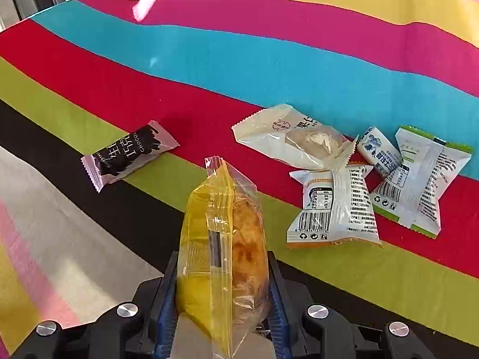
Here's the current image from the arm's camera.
Q1. Out of the orange-edged sachet at (336, 208) and the black-and-pink chocolate bar, which is closer in? Answer in JSON.
A1. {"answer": "orange-edged sachet"}

Q2. Tell me how far it is between the black-and-pink chocolate bar at (130, 155) and the small blue-printed sachet at (378, 155). Measure in inches. Round it. Answer in JSON.
A2. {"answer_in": 7}

Q3. Depth check: which is nearer the camera, the small blue-printed sachet at (378, 155) or the green-edged sachet at (420, 182)? Answer in JSON.
A3. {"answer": "green-edged sachet"}

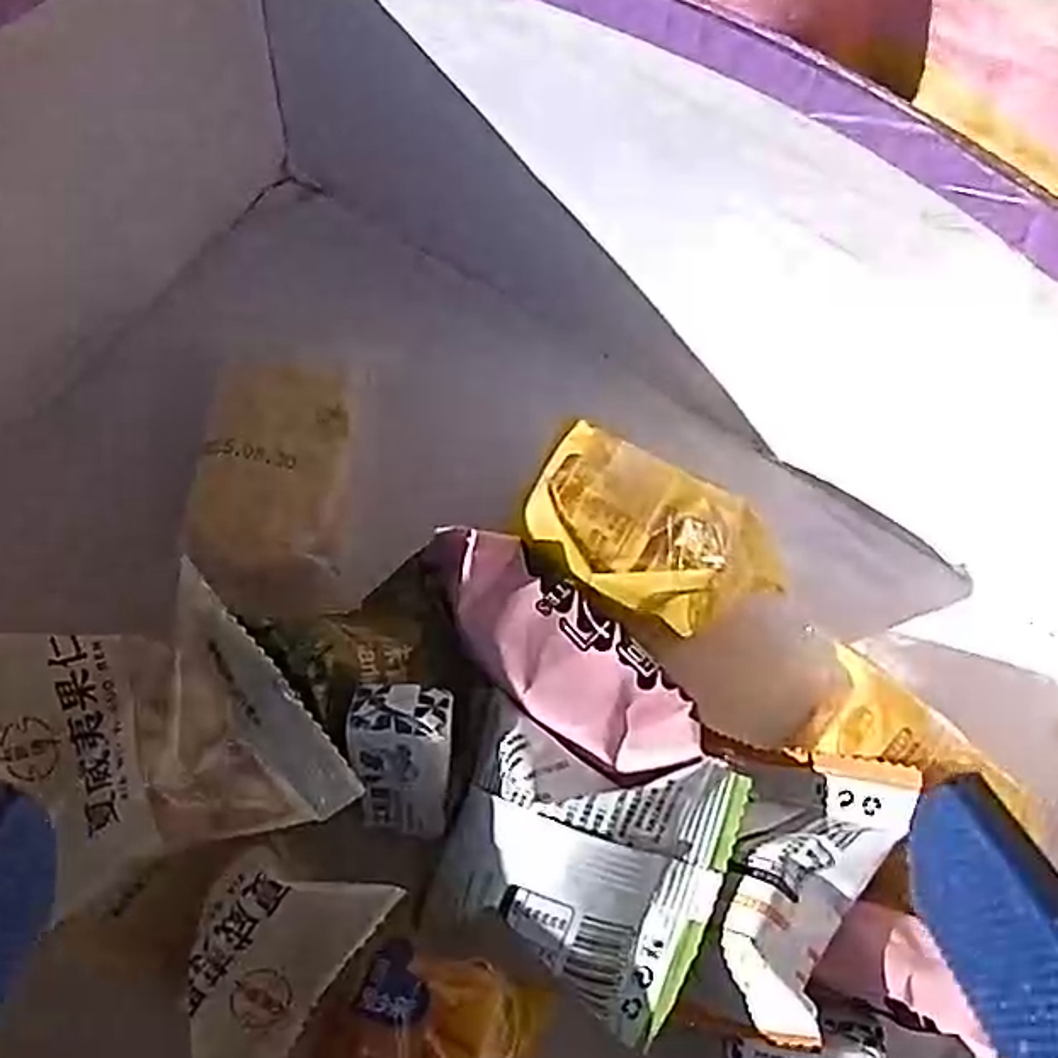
Q4. Out of the purple-rimmed box and the pink packet, which is closer in? Answer in JSON.
A4. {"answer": "purple-rimmed box"}

Q5. Tell me how far it is between the pink packet at (577, 657) and the silver-and-green sachet at (594, 895). Measure in inches. Round it. Answer in JSON.
A5. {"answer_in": 2}

Q6. Depth check: which is nearer the camera, the crumpled yellow wrapper or the silver-and-green sachet? Answer in JSON.
A6. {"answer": "silver-and-green sachet"}

